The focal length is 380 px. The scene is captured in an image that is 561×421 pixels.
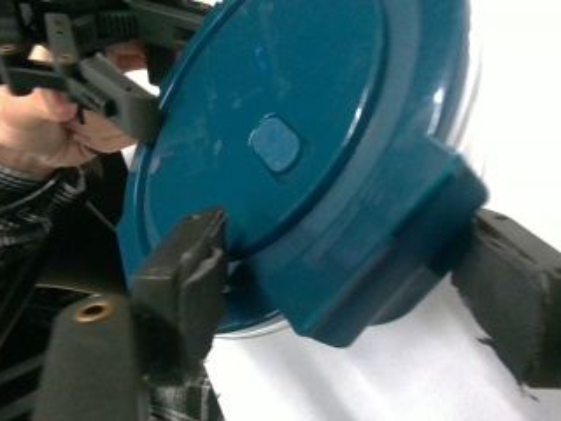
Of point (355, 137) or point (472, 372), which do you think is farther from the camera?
point (472, 372)

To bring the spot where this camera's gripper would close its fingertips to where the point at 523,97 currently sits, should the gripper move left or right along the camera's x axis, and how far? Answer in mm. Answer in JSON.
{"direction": "right", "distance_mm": 74}

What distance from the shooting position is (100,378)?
0.052 m

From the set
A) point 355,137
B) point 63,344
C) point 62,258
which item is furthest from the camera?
point 62,258

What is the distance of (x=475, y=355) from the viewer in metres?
0.118

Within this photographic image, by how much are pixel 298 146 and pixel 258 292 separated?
0.115ft

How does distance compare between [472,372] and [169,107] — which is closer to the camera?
[472,372]

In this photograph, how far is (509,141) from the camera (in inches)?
5.25

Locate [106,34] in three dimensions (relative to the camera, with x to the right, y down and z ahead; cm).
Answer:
(-9.6, -9.7, 21.6)

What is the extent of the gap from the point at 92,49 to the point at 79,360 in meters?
0.204

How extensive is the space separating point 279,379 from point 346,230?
0.117 metres

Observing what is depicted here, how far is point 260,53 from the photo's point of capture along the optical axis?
5.55 inches

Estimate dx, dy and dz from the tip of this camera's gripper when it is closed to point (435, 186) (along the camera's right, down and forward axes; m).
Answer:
(0.011, -0.011, -0.045)

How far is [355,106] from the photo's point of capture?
3.28 inches

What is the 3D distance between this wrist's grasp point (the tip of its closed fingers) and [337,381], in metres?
0.072

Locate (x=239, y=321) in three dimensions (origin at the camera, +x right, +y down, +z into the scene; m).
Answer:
(-0.009, 0.026, 0.090)

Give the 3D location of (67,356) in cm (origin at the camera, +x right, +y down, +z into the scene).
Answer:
(-3.0, 2.1, 5.7)

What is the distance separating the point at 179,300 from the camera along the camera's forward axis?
67mm

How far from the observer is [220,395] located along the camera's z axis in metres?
0.187

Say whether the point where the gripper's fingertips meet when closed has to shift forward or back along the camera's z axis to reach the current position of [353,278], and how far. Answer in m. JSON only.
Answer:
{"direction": "back", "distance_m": 0.041}

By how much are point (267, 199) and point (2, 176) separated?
0.895 ft

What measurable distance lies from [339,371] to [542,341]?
0.318 ft

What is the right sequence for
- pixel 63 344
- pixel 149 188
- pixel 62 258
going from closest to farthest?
pixel 63 344 < pixel 149 188 < pixel 62 258

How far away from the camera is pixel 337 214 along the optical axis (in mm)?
78

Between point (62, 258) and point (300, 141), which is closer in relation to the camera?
point (300, 141)

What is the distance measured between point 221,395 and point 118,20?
8.06 inches

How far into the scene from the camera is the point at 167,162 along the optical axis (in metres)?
0.164
